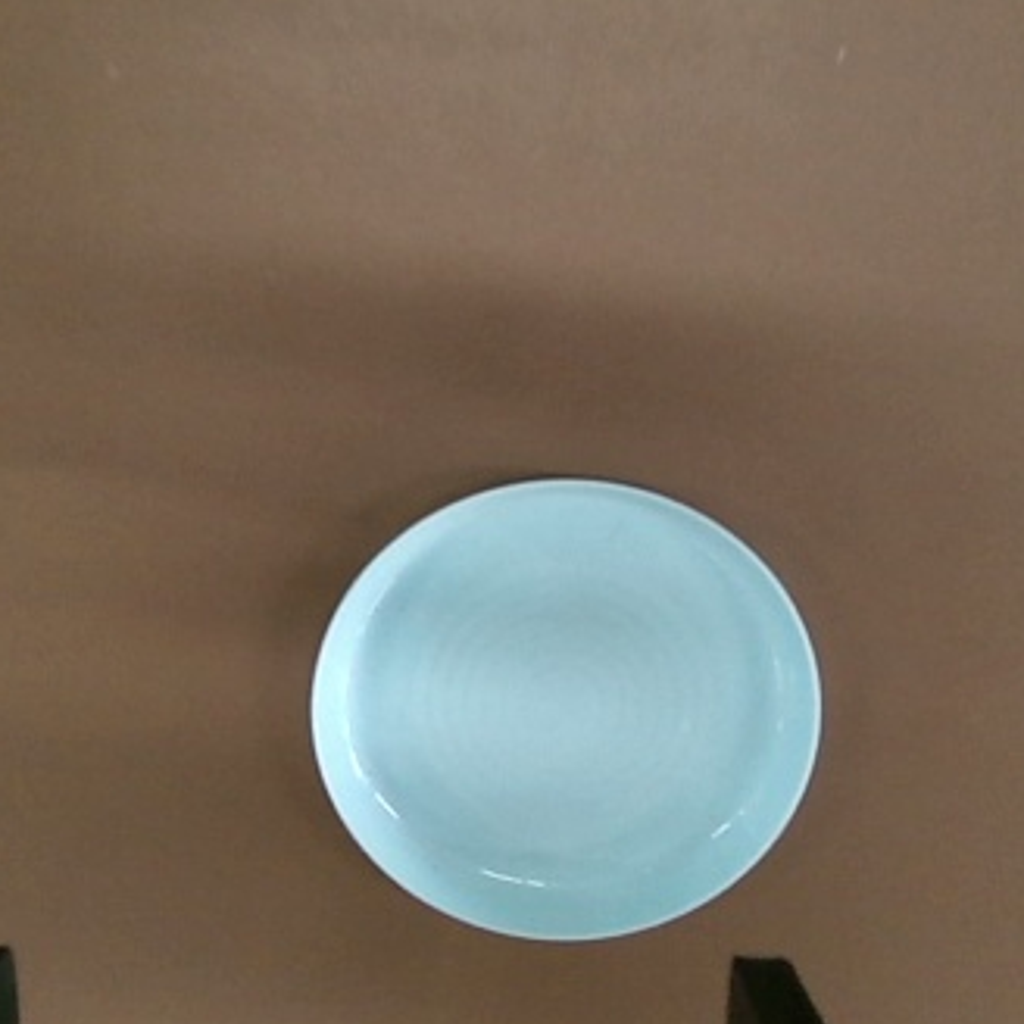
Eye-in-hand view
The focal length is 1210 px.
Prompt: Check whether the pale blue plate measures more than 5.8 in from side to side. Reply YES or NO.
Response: YES.

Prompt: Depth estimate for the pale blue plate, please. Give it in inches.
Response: 17.9

